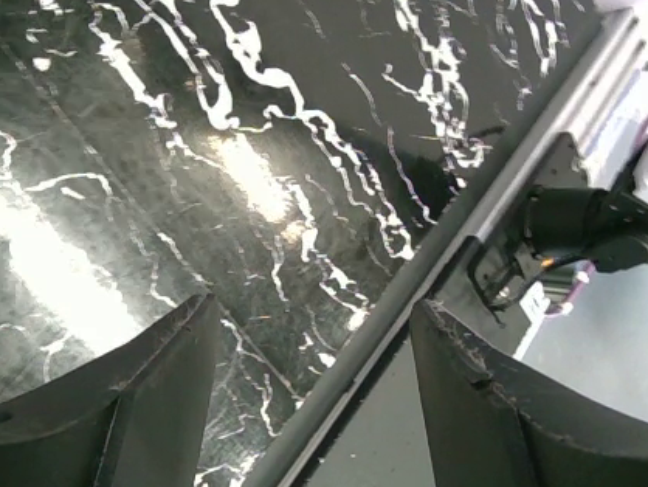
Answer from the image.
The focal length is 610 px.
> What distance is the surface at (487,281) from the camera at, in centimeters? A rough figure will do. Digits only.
51
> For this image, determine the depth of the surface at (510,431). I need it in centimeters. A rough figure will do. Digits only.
8
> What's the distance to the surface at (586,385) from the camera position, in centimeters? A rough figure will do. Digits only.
64
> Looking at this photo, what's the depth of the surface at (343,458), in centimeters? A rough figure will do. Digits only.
43
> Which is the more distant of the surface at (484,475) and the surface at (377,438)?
surface at (377,438)
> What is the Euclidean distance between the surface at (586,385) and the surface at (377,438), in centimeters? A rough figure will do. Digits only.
31
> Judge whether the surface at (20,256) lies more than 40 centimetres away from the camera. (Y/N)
N.
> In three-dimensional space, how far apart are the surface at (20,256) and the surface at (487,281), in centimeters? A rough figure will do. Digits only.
36
